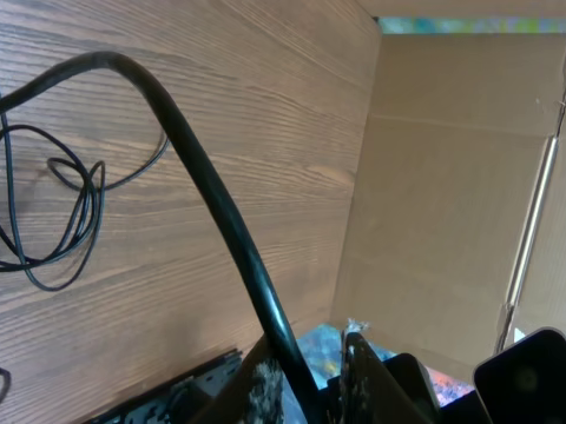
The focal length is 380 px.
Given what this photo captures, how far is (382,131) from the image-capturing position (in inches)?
38.82

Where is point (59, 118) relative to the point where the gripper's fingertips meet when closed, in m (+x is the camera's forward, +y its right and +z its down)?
(0.323, -0.238, -0.131)

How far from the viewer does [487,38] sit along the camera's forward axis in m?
0.830

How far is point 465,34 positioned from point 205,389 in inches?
36.45

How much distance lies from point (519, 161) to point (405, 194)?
271 mm

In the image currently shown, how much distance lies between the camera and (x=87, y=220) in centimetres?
46.7

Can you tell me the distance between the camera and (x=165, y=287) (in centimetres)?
58.2

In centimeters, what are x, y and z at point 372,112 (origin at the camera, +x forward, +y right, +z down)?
(100.0, 23.8, -26.5)

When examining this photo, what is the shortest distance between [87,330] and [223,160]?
0.299m

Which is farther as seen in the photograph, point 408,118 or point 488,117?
point 408,118

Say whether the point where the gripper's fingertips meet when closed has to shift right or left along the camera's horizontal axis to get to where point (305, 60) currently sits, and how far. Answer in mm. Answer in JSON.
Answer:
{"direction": "right", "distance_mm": 38}

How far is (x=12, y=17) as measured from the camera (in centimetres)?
36.9

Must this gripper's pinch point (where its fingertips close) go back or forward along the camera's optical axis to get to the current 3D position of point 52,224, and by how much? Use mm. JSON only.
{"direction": "forward", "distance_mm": 341}

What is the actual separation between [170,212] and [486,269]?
0.702 meters

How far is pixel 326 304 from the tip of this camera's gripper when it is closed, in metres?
0.991

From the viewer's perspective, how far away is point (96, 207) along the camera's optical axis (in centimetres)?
47.1

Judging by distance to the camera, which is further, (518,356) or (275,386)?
(518,356)

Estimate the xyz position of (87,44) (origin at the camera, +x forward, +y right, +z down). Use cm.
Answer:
(42.3, -20.5, -17.8)

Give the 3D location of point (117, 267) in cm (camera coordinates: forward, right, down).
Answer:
(51.2, -21.1, 7.2)

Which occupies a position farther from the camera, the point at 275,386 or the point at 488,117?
the point at 488,117

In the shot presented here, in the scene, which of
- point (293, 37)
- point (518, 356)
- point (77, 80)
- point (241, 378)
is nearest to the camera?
point (241, 378)

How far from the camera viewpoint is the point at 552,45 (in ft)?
2.478

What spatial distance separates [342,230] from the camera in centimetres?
103.2

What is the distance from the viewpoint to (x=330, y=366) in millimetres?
1095

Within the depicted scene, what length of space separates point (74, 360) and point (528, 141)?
0.908 meters

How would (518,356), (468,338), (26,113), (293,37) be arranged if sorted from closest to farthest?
(518,356), (26,113), (293,37), (468,338)

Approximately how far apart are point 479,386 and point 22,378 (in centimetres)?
48.5
